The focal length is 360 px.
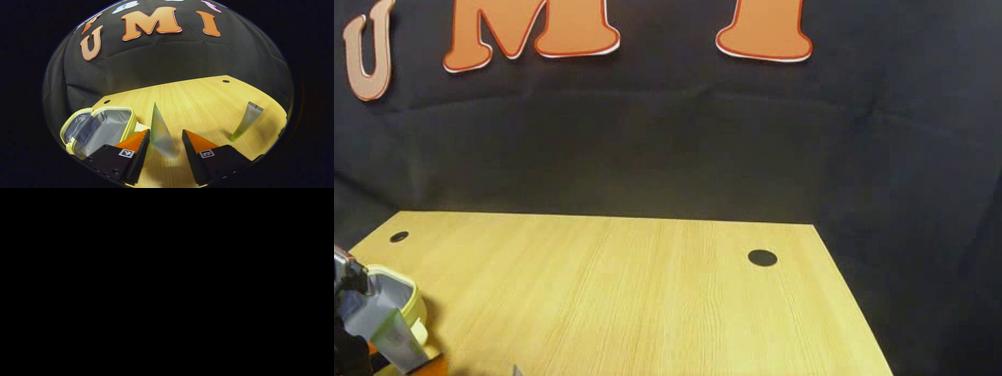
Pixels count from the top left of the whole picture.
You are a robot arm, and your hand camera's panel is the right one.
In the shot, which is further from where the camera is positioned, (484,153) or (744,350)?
(484,153)

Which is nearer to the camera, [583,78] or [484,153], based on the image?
[583,78]

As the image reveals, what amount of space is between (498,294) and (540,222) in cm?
25.7

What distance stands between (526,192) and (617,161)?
0.228 metres

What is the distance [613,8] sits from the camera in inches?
19.83

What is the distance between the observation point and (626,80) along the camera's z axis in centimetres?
57.9

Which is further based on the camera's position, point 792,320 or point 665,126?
point 665,126

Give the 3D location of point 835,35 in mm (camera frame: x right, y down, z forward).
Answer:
(274, -311, 501)

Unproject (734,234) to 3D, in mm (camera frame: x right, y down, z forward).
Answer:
(137, 106, 694)

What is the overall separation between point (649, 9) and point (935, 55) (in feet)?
1.730

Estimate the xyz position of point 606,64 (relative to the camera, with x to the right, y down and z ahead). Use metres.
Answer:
(-0.108, -0.244, 0.563)

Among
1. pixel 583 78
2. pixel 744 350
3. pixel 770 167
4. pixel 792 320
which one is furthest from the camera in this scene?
pixel 770 167

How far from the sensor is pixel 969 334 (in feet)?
1.609

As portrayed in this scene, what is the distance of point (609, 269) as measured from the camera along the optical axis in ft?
1.896

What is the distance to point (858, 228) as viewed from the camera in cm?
69.1

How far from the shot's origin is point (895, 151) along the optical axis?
593 mm

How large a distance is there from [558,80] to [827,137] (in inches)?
19.86

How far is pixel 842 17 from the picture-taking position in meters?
0.480

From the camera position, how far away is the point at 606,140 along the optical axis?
64.7 cm

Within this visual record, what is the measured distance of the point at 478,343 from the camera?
1.295 feet

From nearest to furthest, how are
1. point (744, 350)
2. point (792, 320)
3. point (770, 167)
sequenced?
point (744, 350), point (792, 320), point (770, 167)

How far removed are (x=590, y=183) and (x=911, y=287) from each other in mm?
772

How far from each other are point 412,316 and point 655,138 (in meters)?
0.535
